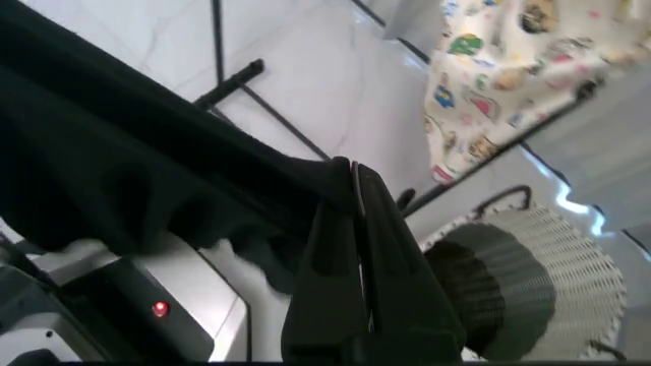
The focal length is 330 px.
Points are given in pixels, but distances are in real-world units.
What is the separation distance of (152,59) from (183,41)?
0.14 m

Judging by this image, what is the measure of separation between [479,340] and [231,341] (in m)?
0.66

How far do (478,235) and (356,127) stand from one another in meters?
0.57

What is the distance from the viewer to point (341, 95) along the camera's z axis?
1.26 metres

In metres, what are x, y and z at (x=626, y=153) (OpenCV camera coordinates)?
(1.056, -0.111, 1.131)

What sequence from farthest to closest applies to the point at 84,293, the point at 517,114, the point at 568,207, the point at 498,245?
the point at 568,207 → the point at 498,245 → the point at 84,293 → the point at 517,114

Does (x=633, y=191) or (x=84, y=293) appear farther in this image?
(x=633, y=191)

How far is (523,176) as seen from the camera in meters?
1.33

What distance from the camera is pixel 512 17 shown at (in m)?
0.38

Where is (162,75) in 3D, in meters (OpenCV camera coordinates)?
(-0.541, -0.367, 1.102)

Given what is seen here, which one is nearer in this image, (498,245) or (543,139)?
(498,245)

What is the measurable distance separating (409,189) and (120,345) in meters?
0.93

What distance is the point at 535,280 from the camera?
857 millimetres

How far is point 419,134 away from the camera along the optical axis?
128.6cm

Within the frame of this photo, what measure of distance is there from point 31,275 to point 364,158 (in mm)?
950

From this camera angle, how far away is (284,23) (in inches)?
52.53

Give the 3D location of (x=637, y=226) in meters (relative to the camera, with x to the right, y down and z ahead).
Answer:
(1.184, 0.156, 1.224)

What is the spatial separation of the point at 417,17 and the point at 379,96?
1.253 ft

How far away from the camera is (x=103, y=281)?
0.64m

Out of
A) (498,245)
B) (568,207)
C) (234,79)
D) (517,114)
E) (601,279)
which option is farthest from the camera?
(568,207)

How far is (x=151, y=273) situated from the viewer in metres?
0.66

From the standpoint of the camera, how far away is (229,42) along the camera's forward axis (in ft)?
4.03

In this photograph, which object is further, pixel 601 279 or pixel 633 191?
pixel 633 191
